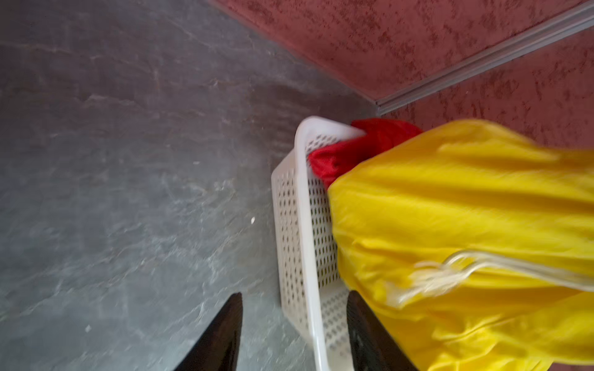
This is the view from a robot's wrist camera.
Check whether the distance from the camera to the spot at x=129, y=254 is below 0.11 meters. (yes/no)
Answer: no
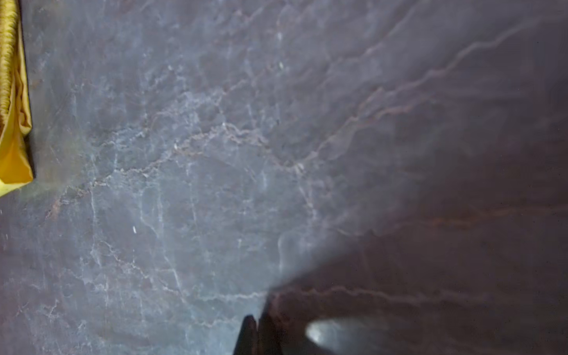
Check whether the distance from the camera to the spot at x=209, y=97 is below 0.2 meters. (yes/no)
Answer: yes
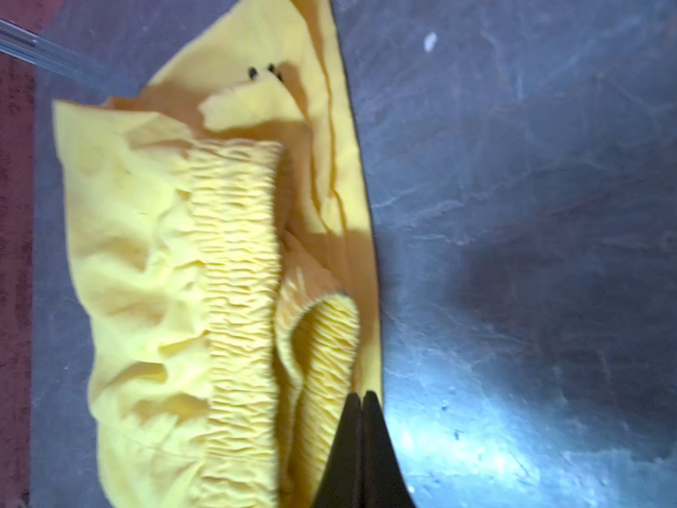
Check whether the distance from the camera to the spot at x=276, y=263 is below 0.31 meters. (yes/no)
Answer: yes
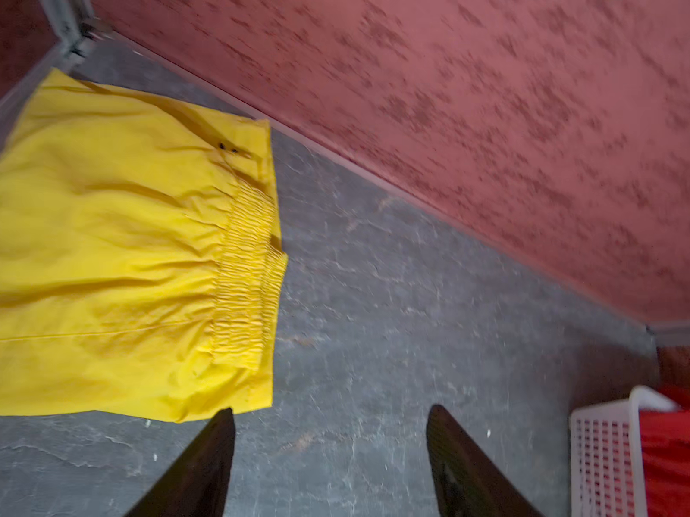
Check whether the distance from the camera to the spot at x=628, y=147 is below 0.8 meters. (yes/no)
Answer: yes
